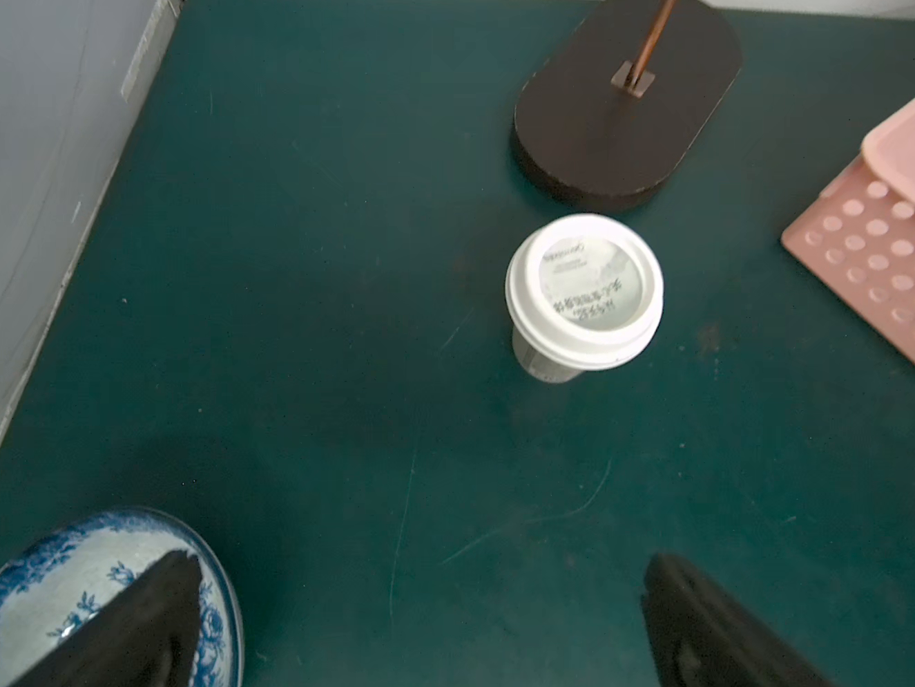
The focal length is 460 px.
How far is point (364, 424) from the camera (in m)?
0.266
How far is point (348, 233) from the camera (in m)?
0.317
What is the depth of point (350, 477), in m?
0.254
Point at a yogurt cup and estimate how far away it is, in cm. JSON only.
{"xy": [585, 287], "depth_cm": 21.8}
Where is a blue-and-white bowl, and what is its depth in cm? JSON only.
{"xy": [47, 592], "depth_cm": 20.6}
